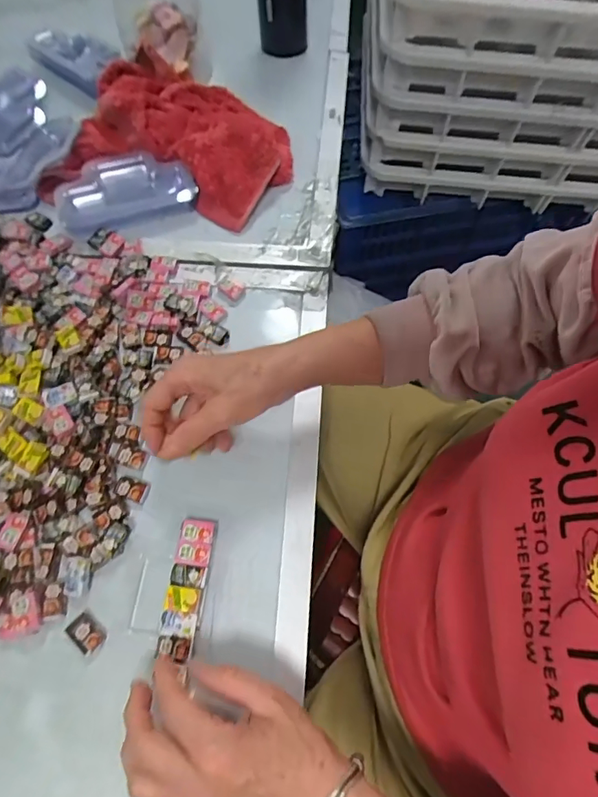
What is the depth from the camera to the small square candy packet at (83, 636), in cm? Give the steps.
Edge pixels: (73, 619), (99, 648)
True size across the view: about 2.9 cm
Apparent size = sqrt((99 - 73)^2 + (648 - 619)^2) = 39 px
Focal length: about 480 px
Depth = focal length * true size / apparent size = 480 * 2.9 / 39 = 35.7 cm
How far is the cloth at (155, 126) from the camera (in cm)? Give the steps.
Edge pixels: (98, 81), (292, 180)
True size across the view: about 23.9 cm
Apparent size = sqrt((292 - 98)^2 + (180 - 81)^2) = 218 px
Depth = focal length * true size / apparent size = 480 * 23.9 / 218 = 52.6 cm
